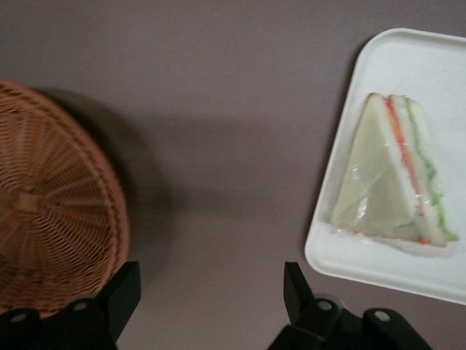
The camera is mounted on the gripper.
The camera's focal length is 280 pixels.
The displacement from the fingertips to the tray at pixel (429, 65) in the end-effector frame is 8.0 inches right, 5.6 inches up and 5.3 inches forward.
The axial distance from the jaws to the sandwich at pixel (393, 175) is 3.9 inches.
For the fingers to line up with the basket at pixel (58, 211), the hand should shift 8.1 inches left.
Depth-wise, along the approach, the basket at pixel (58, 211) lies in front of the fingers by 7.3 inches.
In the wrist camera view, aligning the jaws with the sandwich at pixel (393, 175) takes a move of 6.2 inches right and 1.6 inches up.
